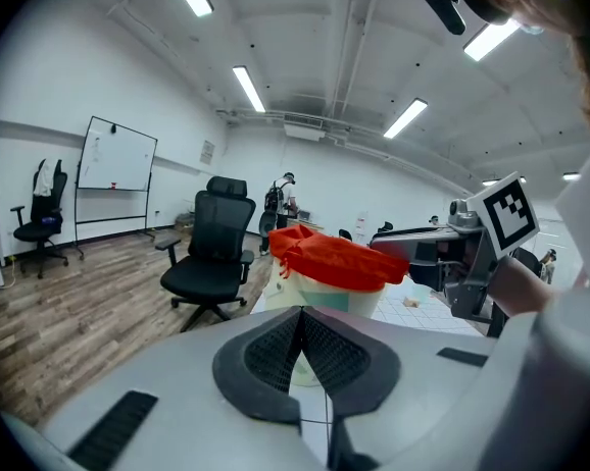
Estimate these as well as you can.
Operator: Give a pixel on the container, and its distance along the optical axis in meters.
Robot: [334, 262], 0.15 m
Operator: Is the spot at [180, 246] more than 3.3 m from where the picture was taken?
Robot: No
Operator: Estimate the distance between the camera and the spot at [303, 196].
Robot: 3.98 m
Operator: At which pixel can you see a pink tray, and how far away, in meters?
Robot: I can't spot any pink tray.
